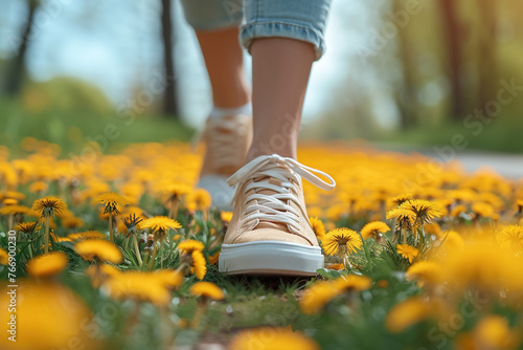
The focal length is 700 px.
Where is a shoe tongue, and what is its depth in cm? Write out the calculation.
Pixel: (269, 194)
Edges: (272, 228), (276, 168)
Span in the image = √((276 - 272)² + (228 - 168)²) = 60 px
Real span ≈ 6.2 cm
Depth = focal length · real span / span in the image = 700 · 6.2 / 60 = 72.3 cm
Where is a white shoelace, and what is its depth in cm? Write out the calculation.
Pixel: (280, 192)
Edges: (232, 200), (331, 177)
Span in the image = √((331 - 232)² + (200 - 177)²) = 102 px
Real span ≈ 10.7 cm
Depth = focal length · real span / span in the image = 700 · 10.7 / 102 = 73.4 cm
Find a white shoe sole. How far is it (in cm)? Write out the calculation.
Pixel: (270, 259)
Edges: (219, 259), (323, 259)
Span in the image = 323 - 219 = 104 px
Real span ≈ 10.0 cm
Depth = focal length · real span / span in the image = 700 · 10.0 / 104 = 67.3 cm
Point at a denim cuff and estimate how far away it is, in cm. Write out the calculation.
Pixel: (282, 33)
Edges: (241, 29), (324, 40)
Span in the image = √((324 - 241)² + (40 - 29)²) = 84 px
Real span ≈ 9.0 cm
Depth = focal length · real span / span in the image = 700 · 9.0 / 84 = 75.0 cm
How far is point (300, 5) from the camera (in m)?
0.752
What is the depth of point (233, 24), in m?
0.973
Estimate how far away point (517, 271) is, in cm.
49.8
